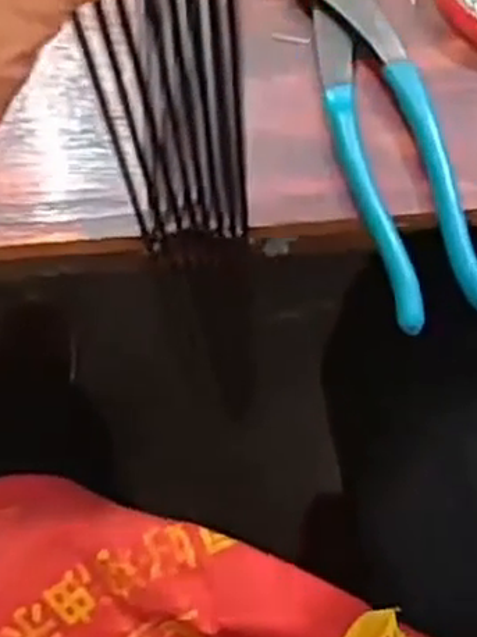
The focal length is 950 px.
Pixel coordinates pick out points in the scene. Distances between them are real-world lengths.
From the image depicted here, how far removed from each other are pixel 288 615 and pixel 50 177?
0.24m

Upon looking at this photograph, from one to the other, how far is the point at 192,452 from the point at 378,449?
0.19 m

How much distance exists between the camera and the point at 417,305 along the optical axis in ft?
1.13

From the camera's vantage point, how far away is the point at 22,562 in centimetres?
53.5

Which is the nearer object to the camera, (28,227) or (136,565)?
(28,227)

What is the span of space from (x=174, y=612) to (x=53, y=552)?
0.276 feet

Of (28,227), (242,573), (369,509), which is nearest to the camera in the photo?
(28,227)

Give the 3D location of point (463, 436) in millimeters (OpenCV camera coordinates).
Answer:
(130, 67, 539)

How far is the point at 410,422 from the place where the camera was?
551 mm

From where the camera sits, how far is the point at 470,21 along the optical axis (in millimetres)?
382

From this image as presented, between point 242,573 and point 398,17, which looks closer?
point 398,17

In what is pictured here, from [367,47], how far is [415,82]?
0.96 inches

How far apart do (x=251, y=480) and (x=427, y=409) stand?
0.16 m

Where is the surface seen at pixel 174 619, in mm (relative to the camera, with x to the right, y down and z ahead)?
(-33, 159, 508)

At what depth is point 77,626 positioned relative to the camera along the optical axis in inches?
20.28

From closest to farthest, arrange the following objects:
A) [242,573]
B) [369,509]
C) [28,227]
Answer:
[28,227]
[242,573]
[369,509]

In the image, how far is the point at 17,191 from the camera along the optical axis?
38.6cm

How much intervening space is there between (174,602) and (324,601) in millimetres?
79

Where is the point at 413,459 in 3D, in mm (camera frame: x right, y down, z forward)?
(103, 82, 549)

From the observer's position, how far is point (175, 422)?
0.72m

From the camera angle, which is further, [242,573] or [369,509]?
[369,509]

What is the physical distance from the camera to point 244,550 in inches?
19.13

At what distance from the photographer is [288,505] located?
2.044 ft
